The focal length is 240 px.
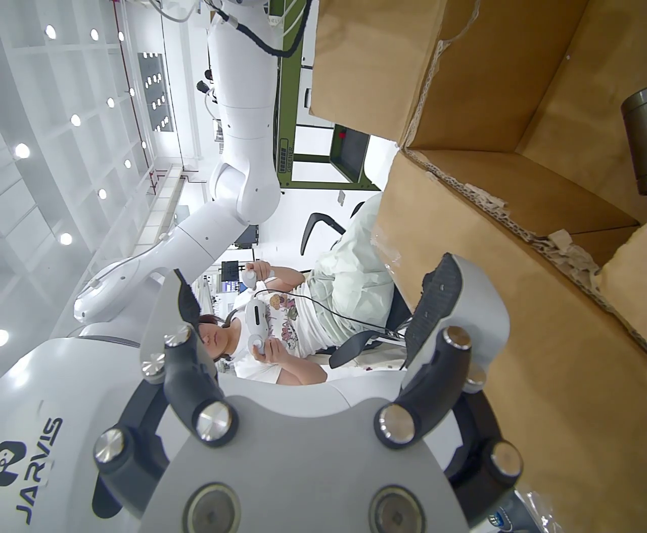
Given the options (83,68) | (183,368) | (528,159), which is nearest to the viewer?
(183,368)

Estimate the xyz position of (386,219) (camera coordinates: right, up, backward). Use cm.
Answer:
(8.3, 4.2, -27.3)

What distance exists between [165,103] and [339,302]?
7.08 meters

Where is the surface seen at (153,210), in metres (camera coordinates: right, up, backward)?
(-4.012, 1.153, -5.965)

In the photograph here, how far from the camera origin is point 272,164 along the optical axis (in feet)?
1.32

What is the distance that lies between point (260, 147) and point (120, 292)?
29.7 centimetres

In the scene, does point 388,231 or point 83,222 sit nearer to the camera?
point 388,231

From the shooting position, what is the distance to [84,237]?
175.50 inches

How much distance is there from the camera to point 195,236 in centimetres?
40.4

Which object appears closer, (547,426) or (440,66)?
(547,426)

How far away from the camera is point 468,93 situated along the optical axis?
214 mm

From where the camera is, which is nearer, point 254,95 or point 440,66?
point 440,66

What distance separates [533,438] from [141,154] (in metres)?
7.93

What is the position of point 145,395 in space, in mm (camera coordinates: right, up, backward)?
(-52, -43, -72)

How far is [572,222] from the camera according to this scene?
0.14 m

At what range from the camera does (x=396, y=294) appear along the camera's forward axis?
2.258 feet

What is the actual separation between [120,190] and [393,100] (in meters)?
7.06

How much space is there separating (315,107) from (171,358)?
27.7cm

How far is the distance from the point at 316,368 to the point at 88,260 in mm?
5777

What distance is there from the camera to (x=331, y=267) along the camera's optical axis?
817 mm

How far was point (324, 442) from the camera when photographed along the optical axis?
55 mm

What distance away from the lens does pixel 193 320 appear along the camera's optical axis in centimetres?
9.6

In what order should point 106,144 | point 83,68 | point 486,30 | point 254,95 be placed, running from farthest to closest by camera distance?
point 106,144, point 83,68, point 254,95, point 486,30
